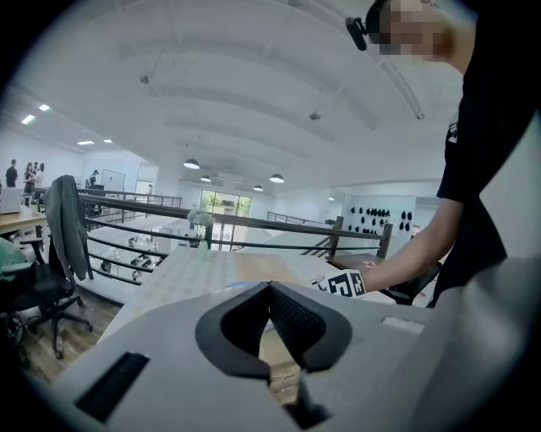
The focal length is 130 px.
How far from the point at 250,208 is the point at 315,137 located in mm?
3695

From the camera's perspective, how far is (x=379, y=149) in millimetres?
2235

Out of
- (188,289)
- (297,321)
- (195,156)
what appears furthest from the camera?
(195,156)

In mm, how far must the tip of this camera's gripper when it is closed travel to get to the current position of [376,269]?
339

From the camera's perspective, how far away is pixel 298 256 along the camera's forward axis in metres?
1.12

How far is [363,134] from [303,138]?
1643 mm

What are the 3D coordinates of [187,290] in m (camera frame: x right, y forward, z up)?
(-0.326, 0.417, -0.291)

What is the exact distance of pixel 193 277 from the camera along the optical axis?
517 mm

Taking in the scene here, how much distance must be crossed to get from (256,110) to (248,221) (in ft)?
9.97

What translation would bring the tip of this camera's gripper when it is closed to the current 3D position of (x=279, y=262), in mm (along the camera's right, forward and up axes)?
(64, 782, -273)

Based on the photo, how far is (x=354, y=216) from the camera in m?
4.21

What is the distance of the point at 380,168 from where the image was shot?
229.7 centimetres

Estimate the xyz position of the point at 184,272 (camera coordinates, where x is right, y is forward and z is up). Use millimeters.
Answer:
(-417, 538, -270)

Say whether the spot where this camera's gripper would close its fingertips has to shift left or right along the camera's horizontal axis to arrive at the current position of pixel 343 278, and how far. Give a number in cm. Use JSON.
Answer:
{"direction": "right", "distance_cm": 15.3}

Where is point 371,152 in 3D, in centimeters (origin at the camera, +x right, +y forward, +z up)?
(249.6, 244.0, 160.5)

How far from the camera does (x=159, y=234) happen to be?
2.820 ft

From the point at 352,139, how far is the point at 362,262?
338.3 centimetres

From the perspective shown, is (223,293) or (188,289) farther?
(188,289)

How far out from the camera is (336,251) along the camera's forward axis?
1558 mm

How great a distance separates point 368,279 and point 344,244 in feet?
11.72

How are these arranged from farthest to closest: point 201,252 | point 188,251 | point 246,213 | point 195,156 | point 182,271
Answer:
point 246,213, point 195,156, point 188,251, point 201,252, point 182,271

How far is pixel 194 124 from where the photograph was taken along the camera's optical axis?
2912 millimetres

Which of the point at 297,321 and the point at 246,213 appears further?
the point at 246,213

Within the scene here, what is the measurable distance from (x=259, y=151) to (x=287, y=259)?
4.16 meters

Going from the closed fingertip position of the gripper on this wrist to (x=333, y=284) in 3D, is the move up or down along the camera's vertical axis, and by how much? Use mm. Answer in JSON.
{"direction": "down", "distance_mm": 100}

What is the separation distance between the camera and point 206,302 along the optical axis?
6.7cm

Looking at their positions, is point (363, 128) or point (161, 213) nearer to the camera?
point (161, 213)
